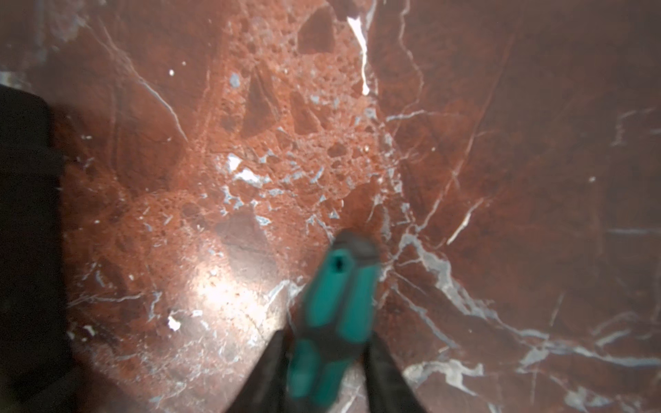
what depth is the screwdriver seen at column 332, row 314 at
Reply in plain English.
The estimated depth of the screwdriver seen at column 332, row 314 from the camera is 7.1 cm.
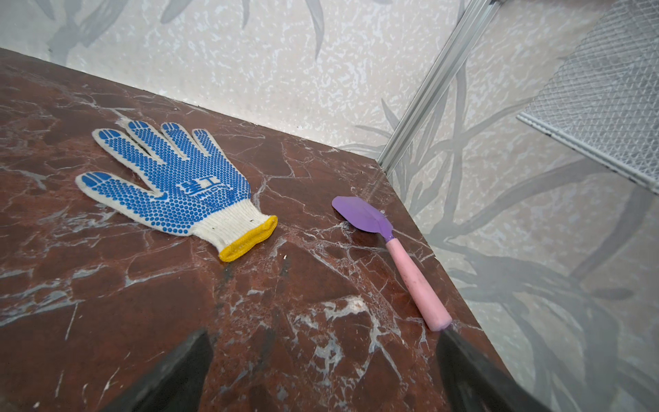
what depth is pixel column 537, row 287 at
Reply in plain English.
The estimated depth of pixel column 537, row 287 from the camera is 29.8 cm.
